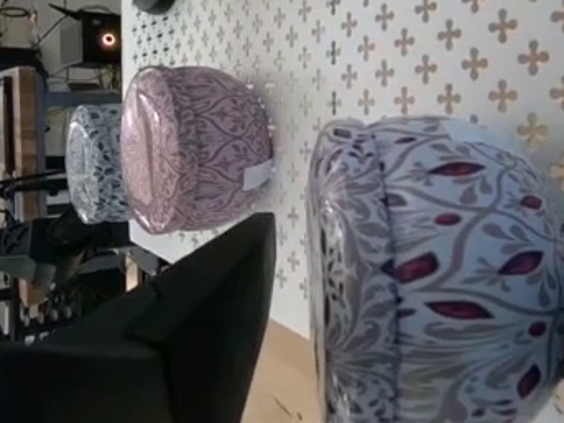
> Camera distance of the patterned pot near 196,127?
17.5 cm
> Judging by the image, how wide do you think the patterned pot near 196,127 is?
5.7 cm
